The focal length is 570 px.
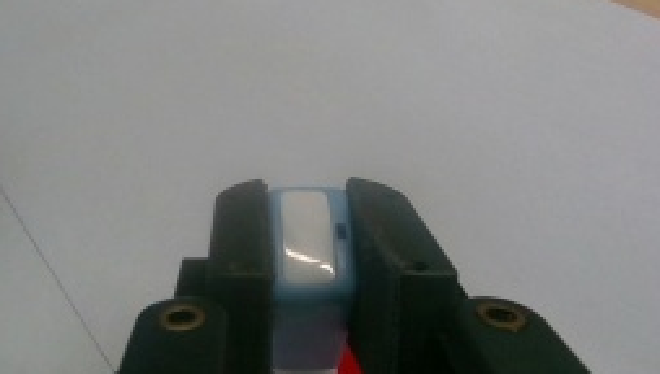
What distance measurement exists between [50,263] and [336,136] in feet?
0.390

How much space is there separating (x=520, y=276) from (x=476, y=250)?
0.051ft

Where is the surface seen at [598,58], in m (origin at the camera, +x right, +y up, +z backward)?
(0.121, 0.059, -0.276)

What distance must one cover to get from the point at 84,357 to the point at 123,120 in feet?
0.358

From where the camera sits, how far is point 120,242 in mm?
189

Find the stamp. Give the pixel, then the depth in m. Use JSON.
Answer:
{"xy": [305, 276], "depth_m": 0.089}

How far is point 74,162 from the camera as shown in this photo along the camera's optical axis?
215 millimetres

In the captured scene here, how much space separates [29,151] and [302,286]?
17.8cm

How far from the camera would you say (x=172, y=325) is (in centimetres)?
6.7

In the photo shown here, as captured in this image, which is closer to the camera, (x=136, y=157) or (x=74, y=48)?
(x=136, y=157)

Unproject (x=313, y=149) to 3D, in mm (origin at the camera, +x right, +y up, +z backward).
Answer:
(-7, 15, -226)

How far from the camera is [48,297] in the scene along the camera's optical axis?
0.172m

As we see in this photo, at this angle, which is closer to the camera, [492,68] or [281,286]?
[281,286]

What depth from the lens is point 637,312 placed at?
0.599ft

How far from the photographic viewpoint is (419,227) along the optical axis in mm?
89

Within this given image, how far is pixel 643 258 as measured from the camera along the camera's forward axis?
197 mm

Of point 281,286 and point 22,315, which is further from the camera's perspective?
point 22,315

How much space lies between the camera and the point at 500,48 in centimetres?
27.9
